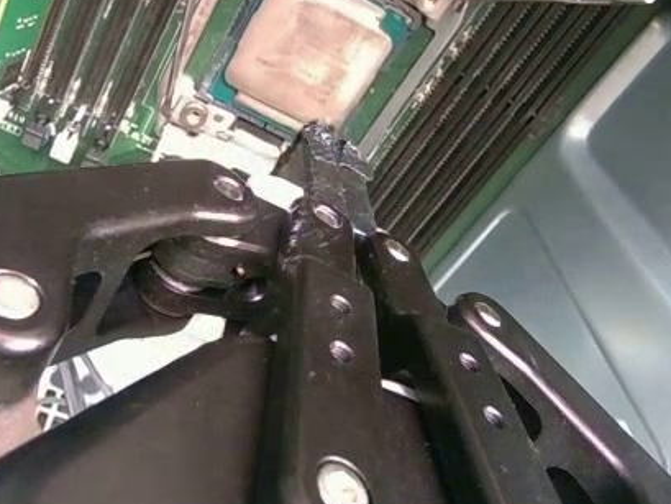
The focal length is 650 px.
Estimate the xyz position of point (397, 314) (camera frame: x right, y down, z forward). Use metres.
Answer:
(0.010, 0.010, 0.107)

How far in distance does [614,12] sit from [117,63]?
0.522 ft

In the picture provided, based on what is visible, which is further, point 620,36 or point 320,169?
point 620,36

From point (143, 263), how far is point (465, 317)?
5.7 cm

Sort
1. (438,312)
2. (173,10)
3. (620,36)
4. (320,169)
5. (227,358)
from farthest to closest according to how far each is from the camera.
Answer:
(620,36), (173,10), (320,169), (438,312), (227,358)

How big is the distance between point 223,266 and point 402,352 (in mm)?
33

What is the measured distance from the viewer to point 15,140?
219 mm

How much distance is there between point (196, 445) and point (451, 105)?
181 mm

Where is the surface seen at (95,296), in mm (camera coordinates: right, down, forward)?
(-35, 6, 93)

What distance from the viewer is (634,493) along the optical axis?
0.096 metres

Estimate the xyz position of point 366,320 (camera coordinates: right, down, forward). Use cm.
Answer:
(0.4, 1.0, 9.3)

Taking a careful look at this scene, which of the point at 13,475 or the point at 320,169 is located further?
the point at 320,169

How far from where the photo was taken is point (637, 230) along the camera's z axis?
0.192 m

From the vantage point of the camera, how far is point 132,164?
0.332ft

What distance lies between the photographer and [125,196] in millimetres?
93

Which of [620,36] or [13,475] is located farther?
[620,36]

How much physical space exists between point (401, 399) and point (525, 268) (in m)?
0.143

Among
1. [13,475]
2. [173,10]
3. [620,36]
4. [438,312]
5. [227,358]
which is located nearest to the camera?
[13,475]

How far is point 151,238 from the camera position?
0.095 m

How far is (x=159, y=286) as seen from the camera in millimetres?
105

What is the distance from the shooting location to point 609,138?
0.218 metres

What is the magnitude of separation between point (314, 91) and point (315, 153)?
0.215 feet

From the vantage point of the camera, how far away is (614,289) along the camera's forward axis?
0.189 metres
